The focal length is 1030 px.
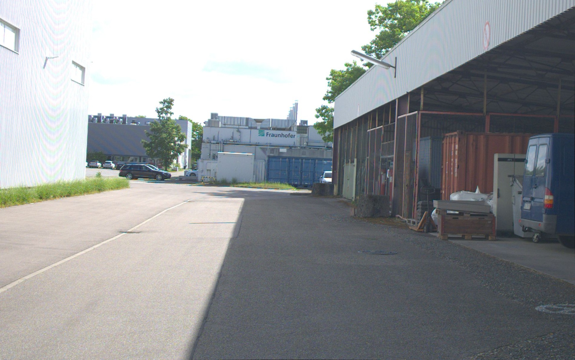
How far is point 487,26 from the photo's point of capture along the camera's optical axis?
2106 centimetres

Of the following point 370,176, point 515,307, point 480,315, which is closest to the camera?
point 480,315

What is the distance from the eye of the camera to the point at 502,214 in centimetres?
2293

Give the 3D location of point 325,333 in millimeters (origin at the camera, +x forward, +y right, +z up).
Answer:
(9606, 372, -1459)

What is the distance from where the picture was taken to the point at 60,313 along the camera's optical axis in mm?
10715

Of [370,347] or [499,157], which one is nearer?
[370,347]

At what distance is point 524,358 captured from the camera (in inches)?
335

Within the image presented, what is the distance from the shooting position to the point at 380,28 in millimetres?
69566

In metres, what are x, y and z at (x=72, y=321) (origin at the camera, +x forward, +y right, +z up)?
(10.17, -2.11, -1.42)

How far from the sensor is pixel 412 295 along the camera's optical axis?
41.6 ft

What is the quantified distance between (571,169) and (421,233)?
20.4 ft

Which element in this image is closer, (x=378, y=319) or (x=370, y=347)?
(x=370, y=347)

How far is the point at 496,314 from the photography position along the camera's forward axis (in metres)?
11.1

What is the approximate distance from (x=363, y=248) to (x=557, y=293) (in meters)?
7.06

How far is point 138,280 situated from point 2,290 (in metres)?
1.96

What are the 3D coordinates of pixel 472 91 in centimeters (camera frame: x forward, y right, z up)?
(4576, 835, 375)

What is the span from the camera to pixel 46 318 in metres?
10.3

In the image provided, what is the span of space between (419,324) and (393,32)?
59.6 meters

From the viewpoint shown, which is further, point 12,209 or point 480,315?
point 12,209

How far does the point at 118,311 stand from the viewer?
35.7 ft

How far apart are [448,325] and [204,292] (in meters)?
3.40

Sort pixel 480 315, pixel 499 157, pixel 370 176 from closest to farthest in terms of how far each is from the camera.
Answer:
pixel 480 315 → pixel 499 157 → pixel 370 176

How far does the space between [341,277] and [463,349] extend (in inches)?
221
